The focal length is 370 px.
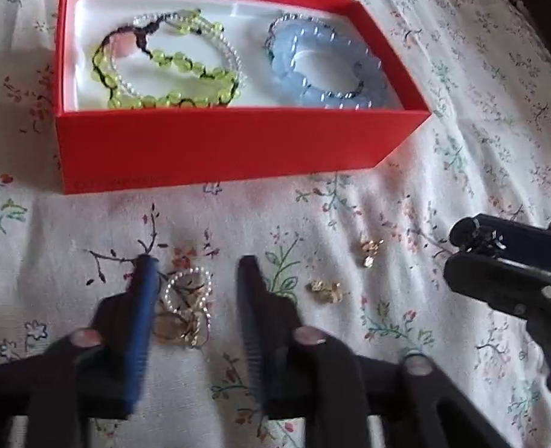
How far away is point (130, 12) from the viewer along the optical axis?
0.477ft

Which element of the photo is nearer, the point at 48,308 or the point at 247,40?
the point at 48,308

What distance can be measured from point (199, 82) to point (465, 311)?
0.199 m

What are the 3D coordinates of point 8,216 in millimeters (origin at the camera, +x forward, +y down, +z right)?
(123, 0, -107)

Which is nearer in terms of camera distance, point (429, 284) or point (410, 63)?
point (429, 284)

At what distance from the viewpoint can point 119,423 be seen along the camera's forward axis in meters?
0.118

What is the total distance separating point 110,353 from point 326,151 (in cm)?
13.7

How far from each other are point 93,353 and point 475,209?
26.8 centimetres

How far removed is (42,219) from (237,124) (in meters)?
0.089

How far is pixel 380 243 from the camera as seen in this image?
0.659ft

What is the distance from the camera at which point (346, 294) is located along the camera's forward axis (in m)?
0.184

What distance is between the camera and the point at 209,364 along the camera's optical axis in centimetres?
14.4

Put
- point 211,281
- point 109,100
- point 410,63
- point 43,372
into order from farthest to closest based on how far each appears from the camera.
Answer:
point 410,63 > point 211,281 > point 109,100 > point 43,372

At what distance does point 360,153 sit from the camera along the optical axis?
196 millimetres

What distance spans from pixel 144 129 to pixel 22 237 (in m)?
0.069

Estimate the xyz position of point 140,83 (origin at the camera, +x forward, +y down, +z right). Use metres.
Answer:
(0.137, -0.057, -0.054)

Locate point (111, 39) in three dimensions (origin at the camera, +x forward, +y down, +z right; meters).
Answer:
(0.121, -0.072, -0.062)

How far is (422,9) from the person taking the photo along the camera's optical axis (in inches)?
13.65

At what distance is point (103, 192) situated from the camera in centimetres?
14.8

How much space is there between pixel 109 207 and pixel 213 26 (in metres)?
0.103

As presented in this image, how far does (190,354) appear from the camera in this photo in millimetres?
142

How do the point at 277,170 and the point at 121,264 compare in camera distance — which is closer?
the point at 121,264

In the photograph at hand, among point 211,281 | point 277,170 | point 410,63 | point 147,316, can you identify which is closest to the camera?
point 147,316
